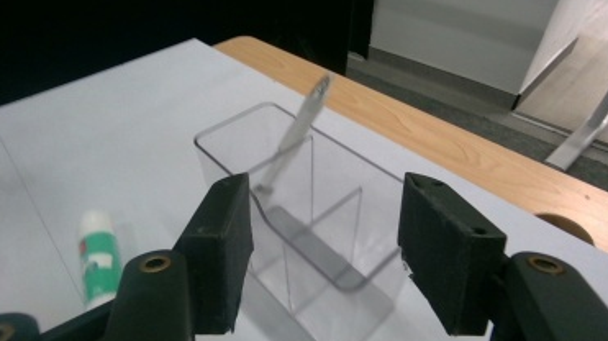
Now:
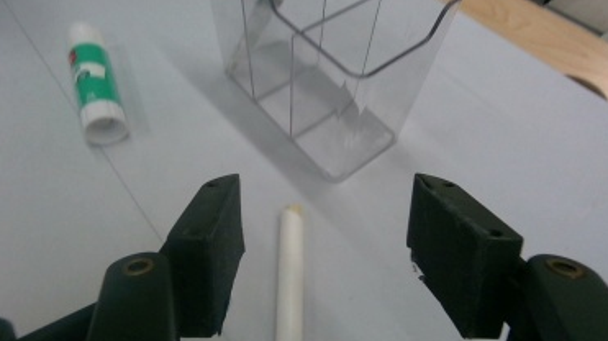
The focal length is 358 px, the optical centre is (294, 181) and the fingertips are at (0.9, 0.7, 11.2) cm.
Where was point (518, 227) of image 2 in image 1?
out of view
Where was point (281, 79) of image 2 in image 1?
[275, 250]
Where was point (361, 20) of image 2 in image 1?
[346, 217]
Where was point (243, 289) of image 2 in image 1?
out of view
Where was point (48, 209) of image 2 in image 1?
out of view
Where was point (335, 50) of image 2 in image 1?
[325, 237]
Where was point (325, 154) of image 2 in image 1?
[326, 331]
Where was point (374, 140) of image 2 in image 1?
[374, 312]
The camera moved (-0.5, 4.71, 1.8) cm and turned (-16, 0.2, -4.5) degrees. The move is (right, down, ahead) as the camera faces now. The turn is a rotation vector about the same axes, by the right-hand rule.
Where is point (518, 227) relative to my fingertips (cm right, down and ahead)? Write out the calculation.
Match in image 1: out of view, so can't triangulate
Depth by eye ≈ 20.5 cm
Right of the camera ≈ 13.0 cm
Down from the camera ≈ 2.7 cm
Offset = (right, down, depth) − fingertips = (13.0, 2.7, 20.5) − (0.9, 0.7, 11.2) = (12.1, 2.0, 9.3) cm
Between the fingers? no
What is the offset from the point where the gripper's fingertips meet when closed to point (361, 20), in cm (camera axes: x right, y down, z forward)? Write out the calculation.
Match in image 1: (346, 217)
Lens distortion: small
With the camera's turn undone = (346, 217) rotated by (16, -0.2, 4.5) degrees = (346, 120)
Parallax in y = 120 − 20 = 100 px
Pixels from centre = 120 − 181 = -61 px
Depth = (focal length × move down − pixels from centre × move ahead) ÷ parallax = (358 × 4.71 − (-61) × 1.8) ÷ 100 = (1686.18 − (-109.8)) ÷ 100 = 1795.98 ÷ 100 = 18.0 cm
Right of the camera = (x − centre x) × depth ÷ focal length = (361 − 294) × 18.0 ÷ 358 = 3.4 cm
Down from the camera = (y − centre y) × depth ÷ focal length = (20 − 181) × 18.0 ÷ 358 = -8.1 cm
Offset = (right, down, depth) − fingertips = (3.4, -8.1, 18.0) − (0.9, 0.7, 11.2) = (2.5, -8.8, 6.8) cm
Between the fingers? no
